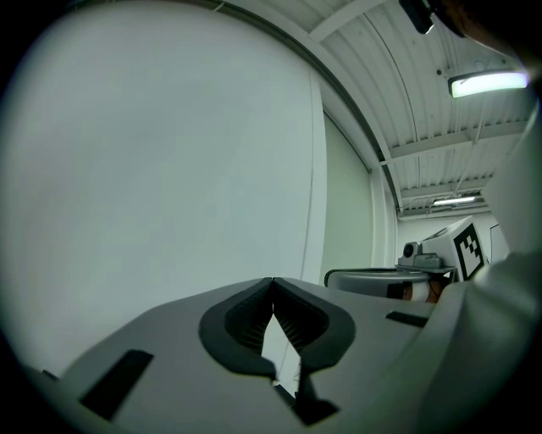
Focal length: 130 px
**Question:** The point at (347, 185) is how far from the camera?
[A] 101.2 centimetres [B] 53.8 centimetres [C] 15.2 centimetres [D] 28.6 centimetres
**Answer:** [A]

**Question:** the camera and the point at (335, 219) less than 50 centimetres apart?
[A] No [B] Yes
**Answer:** [A]

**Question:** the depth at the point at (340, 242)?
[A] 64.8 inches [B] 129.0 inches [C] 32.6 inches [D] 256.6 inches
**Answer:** [C]

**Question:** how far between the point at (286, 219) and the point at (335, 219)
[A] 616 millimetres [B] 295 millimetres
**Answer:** [A]

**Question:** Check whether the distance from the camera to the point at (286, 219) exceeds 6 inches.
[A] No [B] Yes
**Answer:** [B]

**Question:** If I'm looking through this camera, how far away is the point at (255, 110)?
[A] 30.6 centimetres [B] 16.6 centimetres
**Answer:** [A]

